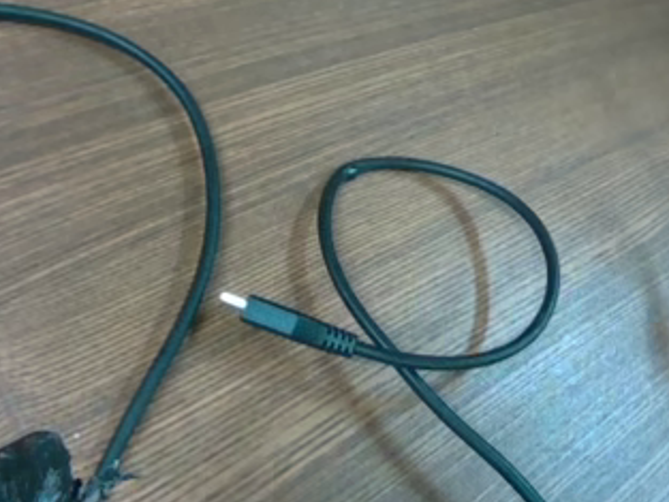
Operator: Quick one: the spot at pixel column 588, row 193 or the spot at pixel column 212, row 261, which is farther out from the camera? Reply in plain English.
Robot: The spot at pixel column 588, row 193 is the farther one.
Operator: Camera-to-spot at pixel column 522, row 184 range (cm)? Reply in plain English.
Robot: Roughly 34.3 centimetres from the viewpoint.
Operator: Is the spot at pixel column 234, row 99 nearer than 50 centimetres to the camera or not? True or false?
Robot: True.
Operator: From the camera, how far is the spot at pixel column 310, row 67 (cm)? Reply in plain English.
Robot: The camera is 33.7 centimetres from the spot at pixel column 310, row 67.
Operator: What depth does the camera see the spot at pixel column 244, row 159 at (cm)? Reply in plain English.
Robot: 30.3 centimetres or so.
Operator: Depth of the spot at pixel column 24, row 406 from the viewer (cm)? Reply in plain English.
Robot: Looks like 23.9 centimetres.
Operator: Estimate, in the real 3D scene, the distance from the spot at pixel column 24, row 406 to the spot at pixel column 310, row 67. Report lengths in cm. Reply in plain English.
Robot: My estimate is 19.3 centimetres.
